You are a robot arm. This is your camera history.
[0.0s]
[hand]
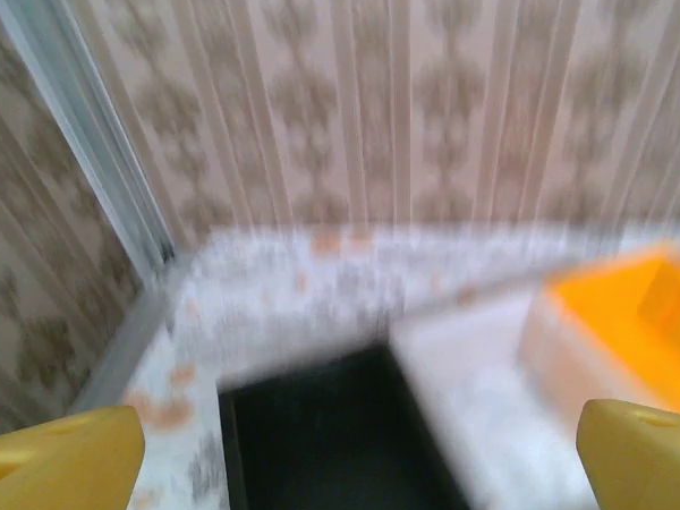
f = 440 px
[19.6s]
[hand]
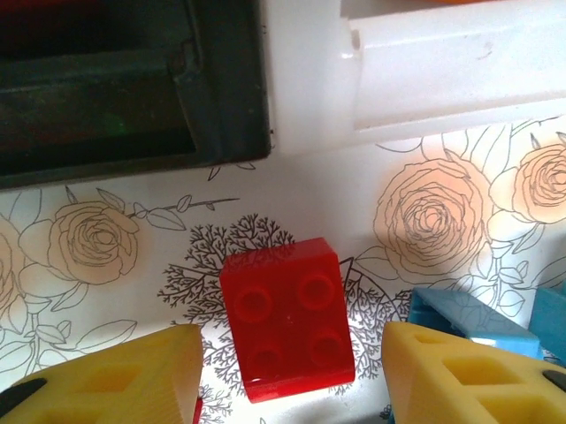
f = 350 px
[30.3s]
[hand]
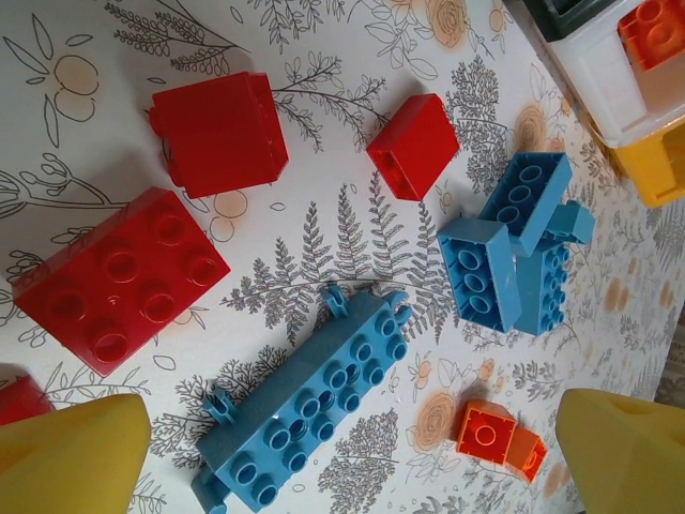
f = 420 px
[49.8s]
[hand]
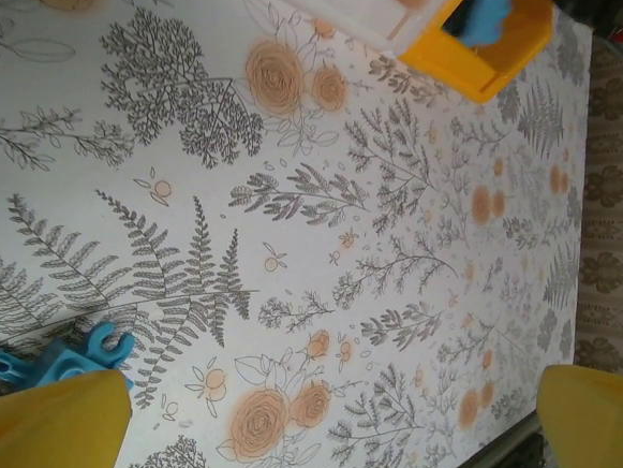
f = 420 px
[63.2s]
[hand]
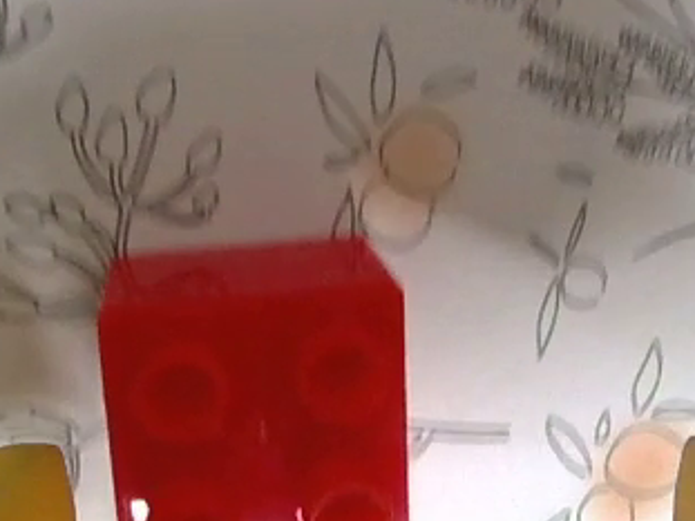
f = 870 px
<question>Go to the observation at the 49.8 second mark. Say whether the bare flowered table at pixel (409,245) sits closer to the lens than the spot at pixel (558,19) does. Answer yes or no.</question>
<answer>Yes</answer>
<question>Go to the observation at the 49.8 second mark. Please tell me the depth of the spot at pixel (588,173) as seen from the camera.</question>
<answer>674 mm, roughly.</answer>
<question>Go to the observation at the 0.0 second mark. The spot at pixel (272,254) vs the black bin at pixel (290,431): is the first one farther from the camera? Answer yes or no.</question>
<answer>Yes</answer>
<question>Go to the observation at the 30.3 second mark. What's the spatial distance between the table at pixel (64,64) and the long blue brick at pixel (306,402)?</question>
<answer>Somewhere around 134 mm.</answer>
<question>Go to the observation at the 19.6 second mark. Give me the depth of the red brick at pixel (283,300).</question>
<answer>Roughly 88 mm.</answer>
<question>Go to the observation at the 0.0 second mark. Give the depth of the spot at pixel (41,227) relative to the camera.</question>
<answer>Approximately 414 mm.</answer>
